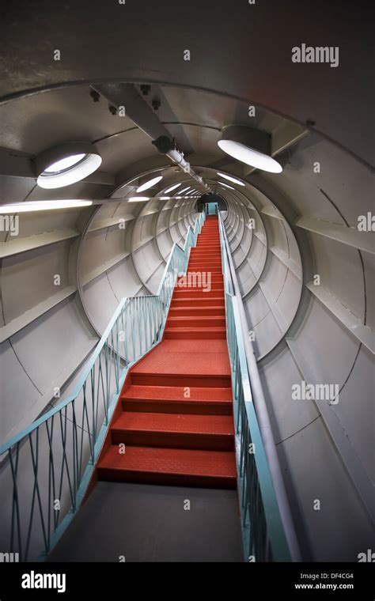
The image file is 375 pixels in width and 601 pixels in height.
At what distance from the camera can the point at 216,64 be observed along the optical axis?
63.3 inches

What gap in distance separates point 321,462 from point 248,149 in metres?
3.23

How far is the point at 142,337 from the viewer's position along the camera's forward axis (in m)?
6.70

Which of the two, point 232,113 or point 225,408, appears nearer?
point 232,113

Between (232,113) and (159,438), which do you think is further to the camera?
(159,438)

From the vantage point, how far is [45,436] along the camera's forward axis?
3893 mm

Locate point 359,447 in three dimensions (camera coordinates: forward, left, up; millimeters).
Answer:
(2898, -1561, -1332)

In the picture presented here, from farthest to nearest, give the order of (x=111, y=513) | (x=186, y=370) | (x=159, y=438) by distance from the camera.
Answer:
(x=186, y=370), (x=159, y=438), (x=111, y=513)

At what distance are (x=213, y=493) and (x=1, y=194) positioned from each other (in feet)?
11.6

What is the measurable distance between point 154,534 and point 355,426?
6.82 ft

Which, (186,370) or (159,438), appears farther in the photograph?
(186,370)

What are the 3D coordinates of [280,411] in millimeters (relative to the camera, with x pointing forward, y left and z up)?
(4438, -1291, -1544)

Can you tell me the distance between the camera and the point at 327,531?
2.85 m

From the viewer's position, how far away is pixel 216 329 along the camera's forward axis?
6.52 metres

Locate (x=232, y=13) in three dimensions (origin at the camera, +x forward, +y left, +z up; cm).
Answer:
(139, -20, 125)

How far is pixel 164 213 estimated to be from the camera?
42.2 feet

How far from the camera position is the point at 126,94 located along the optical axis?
8.27 feet

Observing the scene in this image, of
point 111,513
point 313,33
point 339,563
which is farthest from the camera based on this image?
point 111,513

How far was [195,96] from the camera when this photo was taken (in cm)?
279

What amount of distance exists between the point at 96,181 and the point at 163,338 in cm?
342

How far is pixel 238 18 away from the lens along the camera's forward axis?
141cm

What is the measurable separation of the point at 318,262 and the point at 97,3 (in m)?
3.79

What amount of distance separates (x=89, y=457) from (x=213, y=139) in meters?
4.29
